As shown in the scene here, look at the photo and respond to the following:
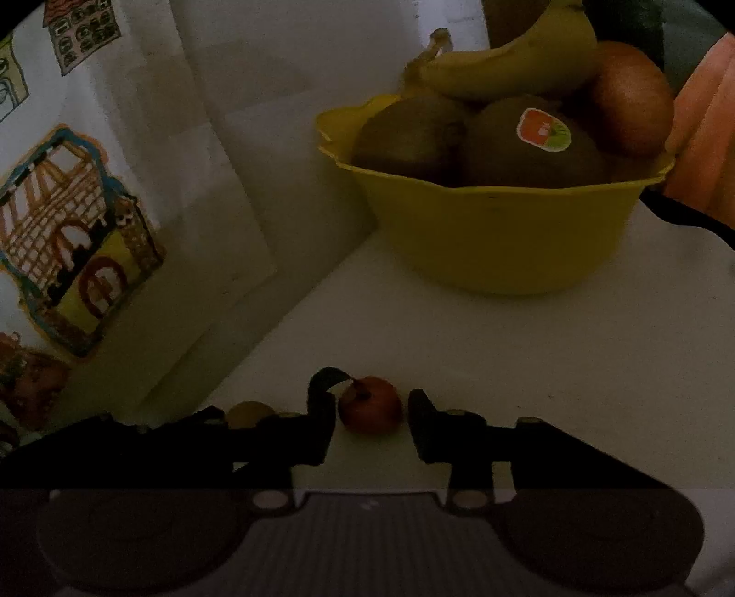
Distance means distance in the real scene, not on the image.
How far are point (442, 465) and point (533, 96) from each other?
0.558ft

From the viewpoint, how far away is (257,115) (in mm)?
167

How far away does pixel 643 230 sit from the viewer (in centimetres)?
19.8

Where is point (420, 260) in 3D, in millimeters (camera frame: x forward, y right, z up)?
(192, 29, 33)

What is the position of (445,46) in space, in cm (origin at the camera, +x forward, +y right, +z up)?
(21.9, 6.5, 23.5)

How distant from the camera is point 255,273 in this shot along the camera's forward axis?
8.17 inches

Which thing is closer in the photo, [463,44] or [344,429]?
[344,429]

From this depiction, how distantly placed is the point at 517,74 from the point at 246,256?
179 millimetres

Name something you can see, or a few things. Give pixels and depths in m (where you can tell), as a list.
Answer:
- dark leaf [327, 379]
- small red fruit [371, 405]: 0.150 m
- banana [510, 69]: 0.114 m
- yellow bowl [506, 239]: 0.133 m

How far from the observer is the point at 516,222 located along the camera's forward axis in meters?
0.120

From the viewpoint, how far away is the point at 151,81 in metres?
0.111

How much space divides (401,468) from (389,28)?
314 mm

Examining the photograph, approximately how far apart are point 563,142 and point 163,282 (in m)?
0.198

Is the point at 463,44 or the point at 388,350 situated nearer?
the point at 388,350

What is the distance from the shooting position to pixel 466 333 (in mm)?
188

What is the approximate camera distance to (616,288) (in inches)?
6.99

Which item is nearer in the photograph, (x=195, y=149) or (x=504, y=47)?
(x=504, y=47)

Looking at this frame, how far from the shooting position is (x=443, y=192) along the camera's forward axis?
0.377 ft
